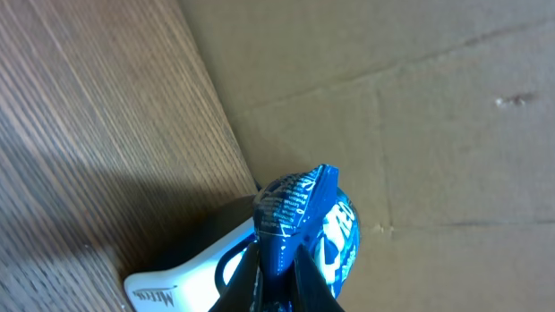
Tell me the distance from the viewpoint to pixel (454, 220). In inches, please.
9.8 in

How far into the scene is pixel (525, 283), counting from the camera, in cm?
24.2 cm

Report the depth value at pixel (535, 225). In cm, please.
22.1 cm

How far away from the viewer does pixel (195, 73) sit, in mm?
271 mm

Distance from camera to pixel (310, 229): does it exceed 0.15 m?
no

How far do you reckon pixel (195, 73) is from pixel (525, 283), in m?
0.340 m

